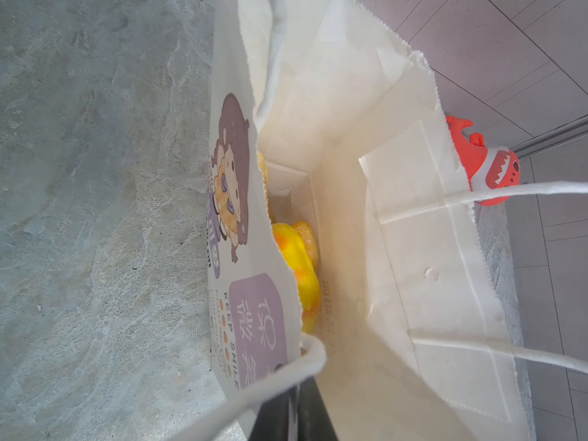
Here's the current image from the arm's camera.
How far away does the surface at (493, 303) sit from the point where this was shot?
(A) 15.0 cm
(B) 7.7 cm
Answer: A
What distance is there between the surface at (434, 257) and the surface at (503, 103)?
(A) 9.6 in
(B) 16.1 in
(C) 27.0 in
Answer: C
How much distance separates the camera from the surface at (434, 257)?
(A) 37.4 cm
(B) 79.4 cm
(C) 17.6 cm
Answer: C
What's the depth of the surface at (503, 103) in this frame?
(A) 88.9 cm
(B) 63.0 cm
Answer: B
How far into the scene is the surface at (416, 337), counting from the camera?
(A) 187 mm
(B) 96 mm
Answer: A
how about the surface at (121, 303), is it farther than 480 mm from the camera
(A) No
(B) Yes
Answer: A
